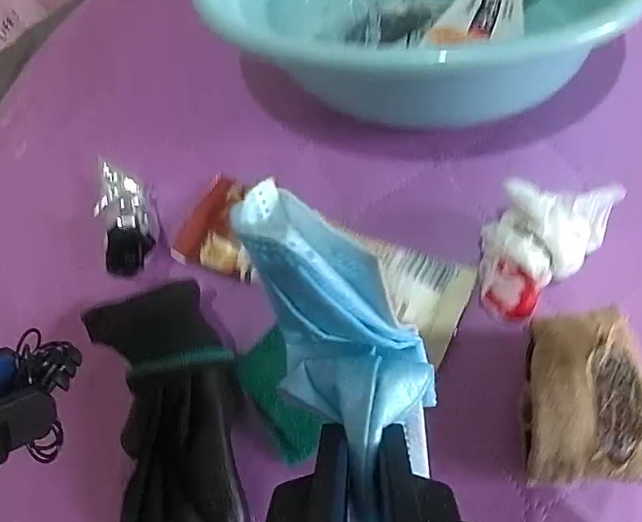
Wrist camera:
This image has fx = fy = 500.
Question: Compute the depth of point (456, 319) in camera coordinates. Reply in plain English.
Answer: I'd estimate 224 millimetres.

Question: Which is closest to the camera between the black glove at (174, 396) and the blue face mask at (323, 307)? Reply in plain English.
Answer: Pretty sure it's the blue face mask.

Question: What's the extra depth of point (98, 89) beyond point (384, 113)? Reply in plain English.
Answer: Point (98, 89) sits 122 millimetres further back.

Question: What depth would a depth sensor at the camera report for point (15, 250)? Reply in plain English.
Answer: Close to 329 millimetres.

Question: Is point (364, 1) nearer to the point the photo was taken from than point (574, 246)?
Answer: Nope

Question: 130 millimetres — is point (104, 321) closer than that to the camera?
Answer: Nope

